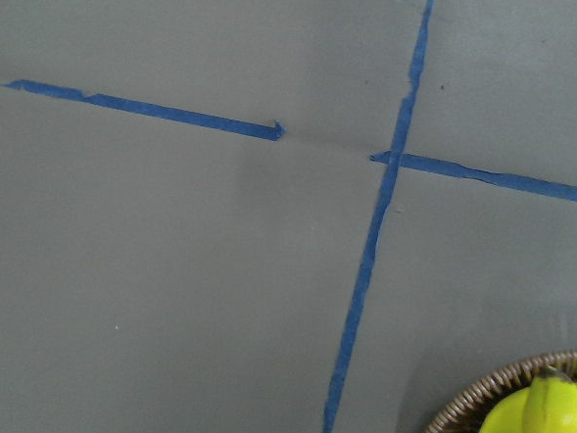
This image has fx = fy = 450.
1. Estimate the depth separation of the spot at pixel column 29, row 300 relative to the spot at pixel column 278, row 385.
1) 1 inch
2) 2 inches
2
